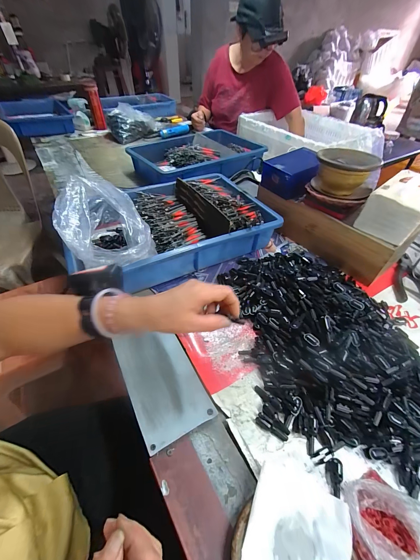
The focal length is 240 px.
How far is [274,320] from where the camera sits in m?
0.392

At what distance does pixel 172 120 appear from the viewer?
1.340 metres

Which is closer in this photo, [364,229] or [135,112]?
[364,229]

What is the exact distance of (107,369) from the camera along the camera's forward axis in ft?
2.366

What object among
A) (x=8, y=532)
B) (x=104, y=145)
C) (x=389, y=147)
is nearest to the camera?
(x=8, y=532)

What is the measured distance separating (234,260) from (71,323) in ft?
1.137

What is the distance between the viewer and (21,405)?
0.639 meters

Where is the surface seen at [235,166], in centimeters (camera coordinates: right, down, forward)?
(8.3, -37.5, 78.4)

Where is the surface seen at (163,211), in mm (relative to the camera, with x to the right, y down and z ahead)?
(-108, -160, 558)

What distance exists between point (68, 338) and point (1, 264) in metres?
0.810

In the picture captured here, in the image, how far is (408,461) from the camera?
11.02 inches

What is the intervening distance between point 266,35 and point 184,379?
1207mm

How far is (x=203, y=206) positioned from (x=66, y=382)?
63.0cm

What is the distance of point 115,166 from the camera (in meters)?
0.926

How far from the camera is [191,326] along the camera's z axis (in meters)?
0.294

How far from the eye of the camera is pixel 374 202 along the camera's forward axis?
426 millimetres

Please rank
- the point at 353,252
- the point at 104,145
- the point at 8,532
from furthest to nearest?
the point at 104,145 > the point at 353,252 > the point at 8,532

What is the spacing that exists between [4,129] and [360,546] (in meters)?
1.400

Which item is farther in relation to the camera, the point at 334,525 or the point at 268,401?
the point at 268,401

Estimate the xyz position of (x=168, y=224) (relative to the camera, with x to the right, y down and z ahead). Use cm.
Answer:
(-9.0, -12.1, 52.0)

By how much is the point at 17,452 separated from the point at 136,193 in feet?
1.770

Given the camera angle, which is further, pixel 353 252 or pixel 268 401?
pixel 353 252

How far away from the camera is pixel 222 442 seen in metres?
0.296
